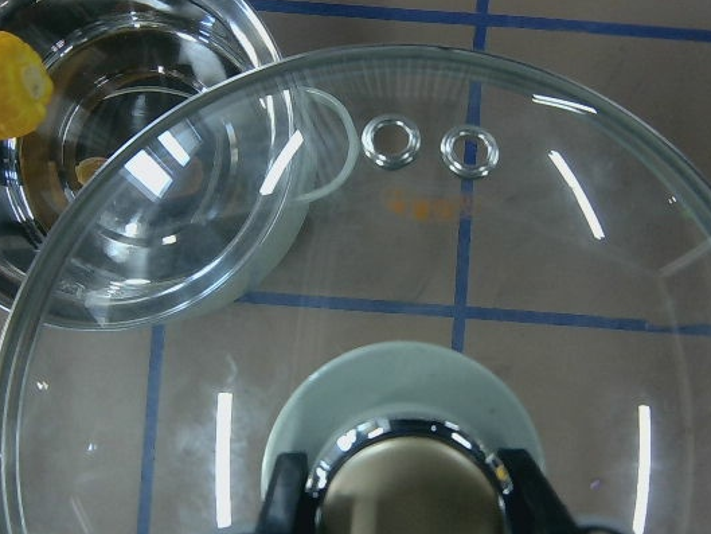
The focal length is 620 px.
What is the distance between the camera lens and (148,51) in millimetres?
453

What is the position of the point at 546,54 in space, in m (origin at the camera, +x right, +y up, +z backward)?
(0.156, 0.173, -0.502)

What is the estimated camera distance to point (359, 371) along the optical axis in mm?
156

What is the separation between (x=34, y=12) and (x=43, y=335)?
292 mm

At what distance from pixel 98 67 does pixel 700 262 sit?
423mm

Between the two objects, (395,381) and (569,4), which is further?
(569,4)

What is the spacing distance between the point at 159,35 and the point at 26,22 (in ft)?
0.276

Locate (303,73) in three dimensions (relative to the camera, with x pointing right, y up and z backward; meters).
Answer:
(-0.017, 0.062, -0.197)

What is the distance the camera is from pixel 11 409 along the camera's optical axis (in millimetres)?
194

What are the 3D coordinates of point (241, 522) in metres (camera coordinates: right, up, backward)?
(-0.041, -0.092, -0.225)

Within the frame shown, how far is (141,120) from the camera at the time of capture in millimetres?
474

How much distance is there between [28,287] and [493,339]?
14.25 inches

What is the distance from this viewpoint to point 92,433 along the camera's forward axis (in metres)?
0.214

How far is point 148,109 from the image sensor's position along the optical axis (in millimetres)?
473

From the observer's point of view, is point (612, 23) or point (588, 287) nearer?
point (588, 287)

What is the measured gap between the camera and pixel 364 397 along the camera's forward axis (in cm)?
15.4

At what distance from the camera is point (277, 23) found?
50.1 cm

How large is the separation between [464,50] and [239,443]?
0.156 meters

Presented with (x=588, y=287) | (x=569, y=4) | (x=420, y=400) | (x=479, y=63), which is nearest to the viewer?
(x=420, y=400)

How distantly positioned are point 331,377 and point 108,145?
388mm

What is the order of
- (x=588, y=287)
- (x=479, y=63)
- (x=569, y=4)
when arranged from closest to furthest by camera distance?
(x=479, y=63) < (x=588, y=287) < (x=569, y=4)

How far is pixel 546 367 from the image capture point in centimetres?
48.6
